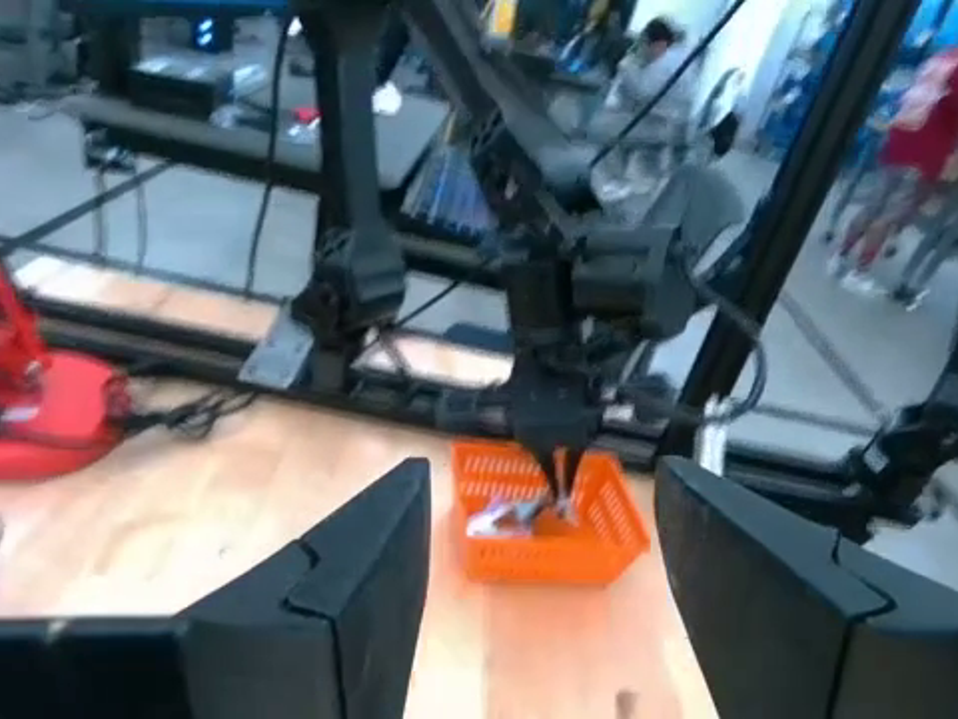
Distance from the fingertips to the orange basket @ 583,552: 409 mm.
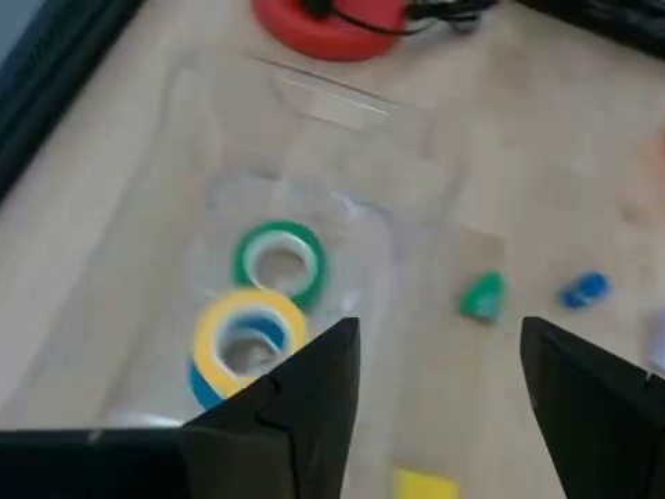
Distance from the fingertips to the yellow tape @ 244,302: 169 mm.
